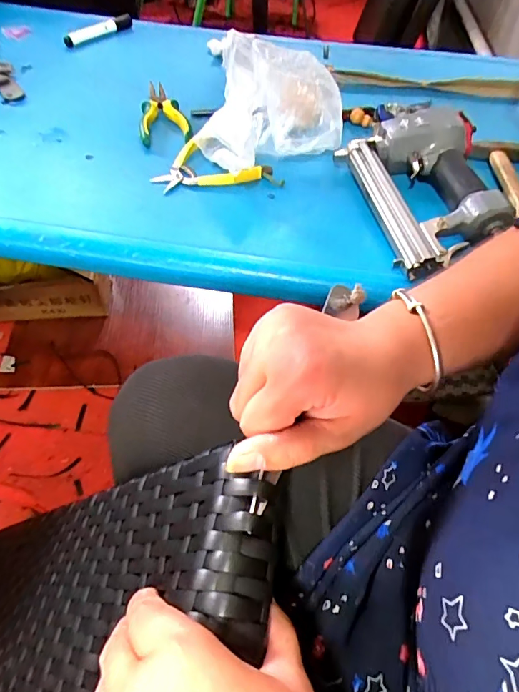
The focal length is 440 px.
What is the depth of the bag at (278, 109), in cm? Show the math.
Edges: (194, 136), (342, 136)
Physical size across the line of sight ≈ 18.4 cm
Size in the image = 342 − 194 = 148 px
Distance = focal length × physical size ÷ size in the image = 440 × 18.4 ÷ 148 = 54.7 cm
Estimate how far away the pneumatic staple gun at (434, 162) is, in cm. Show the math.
Edges: (379, 106), (463, 250)
Physical size across the line of sight ≈ 19.7 cm
Size in the image = √((463 − 379)² + (250 − 106)²) = 167 px
Distance = focal length × physical size ÷ size in the image = 440 × 19.7 ÷ 167 = 51.9 cm
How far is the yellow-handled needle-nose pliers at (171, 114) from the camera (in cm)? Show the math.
Edges: (150, 84), (149, 147)
Physical size across the line of sight ≈ 8.8 cm
Size in the image = √((150 − 149)² + (147 − 84)²) = 63 px
Distance = focal length × physical size ÷ size in the image = 440 × 8.8 ÷ 63 = 61.5 cm
